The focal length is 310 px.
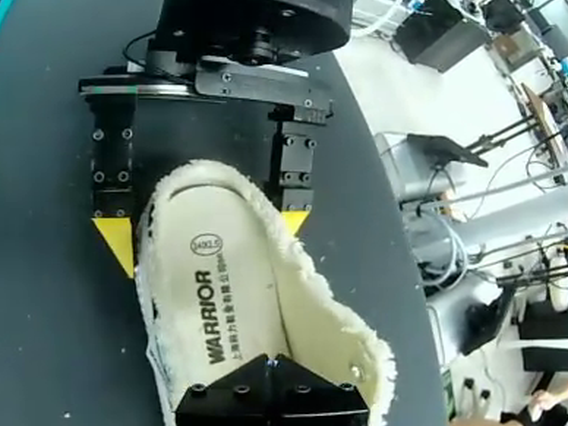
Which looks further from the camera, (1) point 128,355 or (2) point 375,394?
(1) point 128,355

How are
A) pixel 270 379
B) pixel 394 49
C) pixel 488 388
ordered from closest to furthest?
pixel 270 379, pixel 488 388, pixel 394 49

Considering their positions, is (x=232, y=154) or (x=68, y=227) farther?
(x=232, y=154)

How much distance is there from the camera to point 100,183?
0.13 meters

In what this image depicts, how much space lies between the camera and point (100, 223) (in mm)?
129

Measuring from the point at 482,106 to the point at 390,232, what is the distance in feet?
9.55

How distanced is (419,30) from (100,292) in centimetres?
219.5

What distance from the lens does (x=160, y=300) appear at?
142 millimetres

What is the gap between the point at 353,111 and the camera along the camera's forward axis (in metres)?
0.30

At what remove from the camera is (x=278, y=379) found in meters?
0.09

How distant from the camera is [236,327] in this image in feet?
0.49

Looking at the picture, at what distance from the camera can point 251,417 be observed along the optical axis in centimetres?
6.8

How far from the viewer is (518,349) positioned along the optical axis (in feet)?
4.90

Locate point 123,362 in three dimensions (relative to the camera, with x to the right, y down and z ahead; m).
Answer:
(-0.094, 0.086, 0.149)

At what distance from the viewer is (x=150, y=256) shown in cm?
14.4

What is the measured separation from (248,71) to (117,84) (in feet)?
0.21

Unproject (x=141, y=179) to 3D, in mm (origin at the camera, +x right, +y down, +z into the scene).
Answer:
(-93, -24, 188)

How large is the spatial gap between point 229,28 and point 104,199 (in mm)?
94

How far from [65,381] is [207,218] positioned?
13.3 centimetres

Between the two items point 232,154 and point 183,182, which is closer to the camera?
point 183,182

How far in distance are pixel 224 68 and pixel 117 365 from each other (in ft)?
0.57

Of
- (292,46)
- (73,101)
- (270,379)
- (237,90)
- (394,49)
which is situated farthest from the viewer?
(394,49)

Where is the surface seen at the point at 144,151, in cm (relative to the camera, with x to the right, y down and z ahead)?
(-9.5, -4.4, 19.4)
